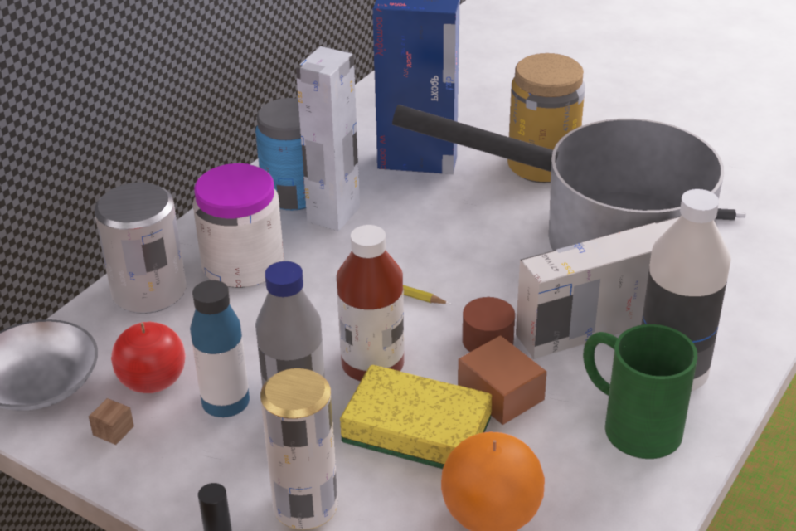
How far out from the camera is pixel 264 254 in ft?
3.992

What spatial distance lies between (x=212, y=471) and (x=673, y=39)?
3.015 ft

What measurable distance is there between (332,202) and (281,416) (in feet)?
1.366

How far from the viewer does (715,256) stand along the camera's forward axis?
1030mm

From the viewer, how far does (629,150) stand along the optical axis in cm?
132.0

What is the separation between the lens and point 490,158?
1417 millimetres

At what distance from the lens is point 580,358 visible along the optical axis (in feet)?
3.770

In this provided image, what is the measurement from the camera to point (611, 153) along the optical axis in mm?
1321

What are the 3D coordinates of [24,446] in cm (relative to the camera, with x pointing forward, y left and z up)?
(107.0, 32.4, -15.7)

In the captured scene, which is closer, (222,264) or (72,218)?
(222,264)

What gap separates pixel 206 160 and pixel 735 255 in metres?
0.651

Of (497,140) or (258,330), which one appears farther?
(497,140)

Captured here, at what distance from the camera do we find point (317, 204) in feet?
4.270

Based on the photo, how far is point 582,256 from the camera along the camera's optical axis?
3.673ft

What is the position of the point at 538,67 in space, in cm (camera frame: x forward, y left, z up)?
(132.6, -15.1, 21.2)

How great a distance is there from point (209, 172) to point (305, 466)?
1.267 feet

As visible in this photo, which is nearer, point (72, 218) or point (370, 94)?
point (72, 218)
